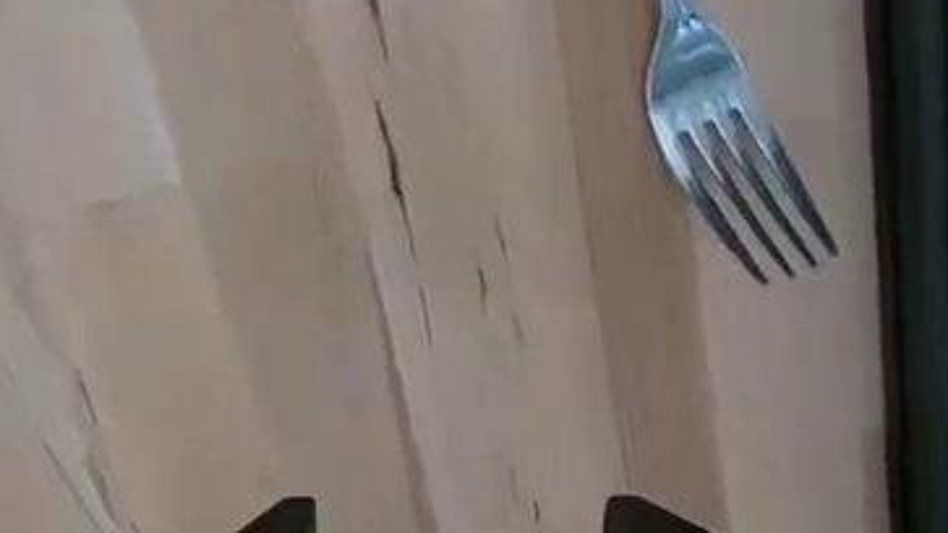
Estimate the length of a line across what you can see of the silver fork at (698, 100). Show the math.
Real span ≈ 2.8 cm
Edges: (651, 125), (749, 75)
Apparent span = sqrt((749 - 651)^2 + (125 - 75)^2) = 110 px
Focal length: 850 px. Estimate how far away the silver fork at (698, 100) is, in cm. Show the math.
Depth = focal length * real span / apparent span = 850 * 2.8 / 110 = 21.6 cm
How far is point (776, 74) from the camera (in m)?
0.222
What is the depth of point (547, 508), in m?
0.258
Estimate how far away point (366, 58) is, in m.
0.216
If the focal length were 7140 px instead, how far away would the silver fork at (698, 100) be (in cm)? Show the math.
Depth = focal length * real span / apparent span = 7140 * 2.8 / 110 = 181.7 cm
